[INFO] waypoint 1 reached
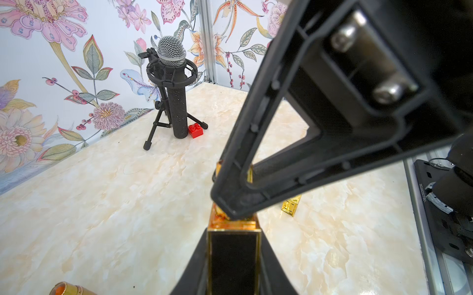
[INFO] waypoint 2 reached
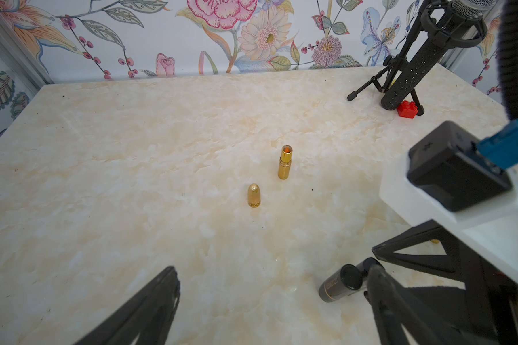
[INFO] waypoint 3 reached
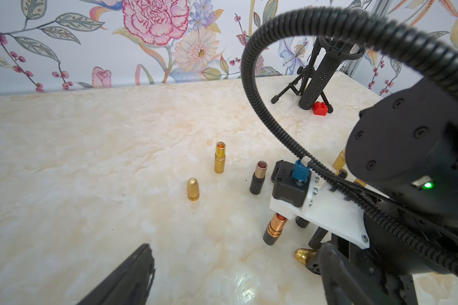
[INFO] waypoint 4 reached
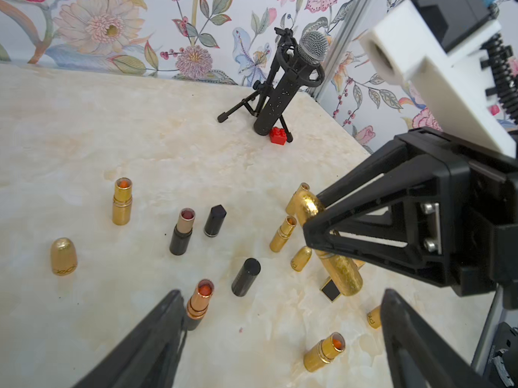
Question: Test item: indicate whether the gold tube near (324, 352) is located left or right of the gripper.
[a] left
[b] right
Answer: b

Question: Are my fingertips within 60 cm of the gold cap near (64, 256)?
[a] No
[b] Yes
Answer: b

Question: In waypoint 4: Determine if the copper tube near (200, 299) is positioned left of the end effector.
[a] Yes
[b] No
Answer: a

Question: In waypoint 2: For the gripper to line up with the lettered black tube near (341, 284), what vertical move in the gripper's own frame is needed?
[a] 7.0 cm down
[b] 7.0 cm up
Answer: a

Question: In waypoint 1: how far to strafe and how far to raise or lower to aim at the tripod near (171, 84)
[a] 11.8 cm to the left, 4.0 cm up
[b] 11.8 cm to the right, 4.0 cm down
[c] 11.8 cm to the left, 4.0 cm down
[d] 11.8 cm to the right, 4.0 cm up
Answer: a

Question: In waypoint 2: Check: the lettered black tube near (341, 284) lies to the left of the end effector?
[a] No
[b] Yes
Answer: a

